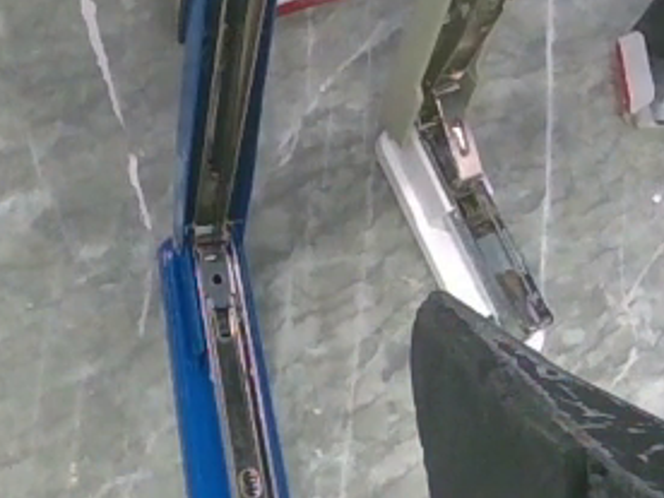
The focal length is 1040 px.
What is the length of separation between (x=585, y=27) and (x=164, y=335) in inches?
9.10

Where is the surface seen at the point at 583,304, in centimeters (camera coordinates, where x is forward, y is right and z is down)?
(43.4, 9.9, 2.1)

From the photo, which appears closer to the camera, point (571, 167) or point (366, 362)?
point (366, 362)

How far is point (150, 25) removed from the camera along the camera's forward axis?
16.28 inches

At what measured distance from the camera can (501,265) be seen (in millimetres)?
398

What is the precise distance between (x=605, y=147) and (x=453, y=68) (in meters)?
0.11

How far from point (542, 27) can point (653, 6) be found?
4.7cm

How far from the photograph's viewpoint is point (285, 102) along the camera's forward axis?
1.380 ft

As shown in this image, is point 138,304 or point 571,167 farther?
point 571,167

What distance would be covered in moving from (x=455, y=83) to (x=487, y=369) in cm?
28.1

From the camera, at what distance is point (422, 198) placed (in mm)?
408

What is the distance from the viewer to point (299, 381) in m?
0.40

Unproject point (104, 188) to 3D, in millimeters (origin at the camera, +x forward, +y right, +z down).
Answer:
(393, -88, -23)

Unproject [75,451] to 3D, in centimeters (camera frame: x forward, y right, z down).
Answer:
(36.8, -9.2, 7.2)

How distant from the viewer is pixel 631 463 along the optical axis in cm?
8.9

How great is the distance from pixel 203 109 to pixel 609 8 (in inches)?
9.17

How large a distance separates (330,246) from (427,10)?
0.10 m

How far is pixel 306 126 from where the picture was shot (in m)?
0.42

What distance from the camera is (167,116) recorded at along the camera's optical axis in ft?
1.33

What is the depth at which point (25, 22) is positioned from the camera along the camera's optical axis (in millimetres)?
400
